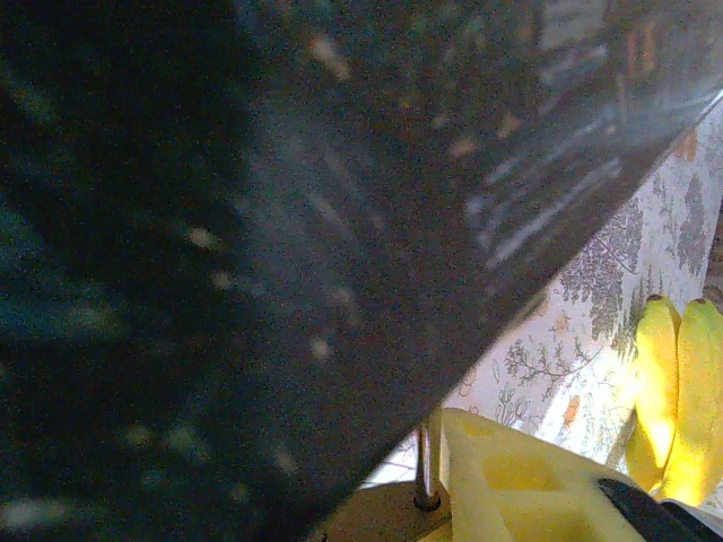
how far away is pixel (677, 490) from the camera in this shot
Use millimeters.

320 mm

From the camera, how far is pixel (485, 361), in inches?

7.6 in

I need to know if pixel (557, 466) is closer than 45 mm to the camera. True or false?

False

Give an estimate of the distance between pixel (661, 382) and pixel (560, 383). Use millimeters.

135 mm

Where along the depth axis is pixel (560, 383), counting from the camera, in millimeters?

256 mm

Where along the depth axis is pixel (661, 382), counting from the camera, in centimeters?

33.1 cm

